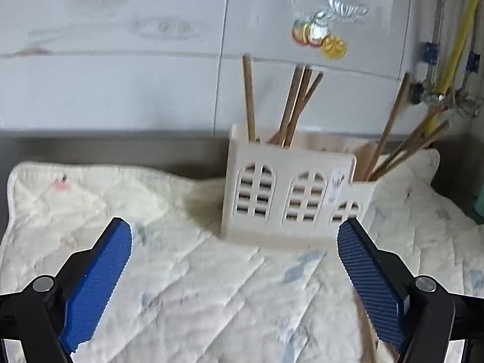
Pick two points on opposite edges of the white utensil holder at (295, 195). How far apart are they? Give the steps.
True span ≈ 14.8 cm
Edge pixels: (292, 245), (306, 133)
Apparent span = √((306 - 292)² + (245 - 133)²) = 113 px
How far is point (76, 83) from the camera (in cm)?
36.1
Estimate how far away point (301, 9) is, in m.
0.400
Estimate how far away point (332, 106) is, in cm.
47.4
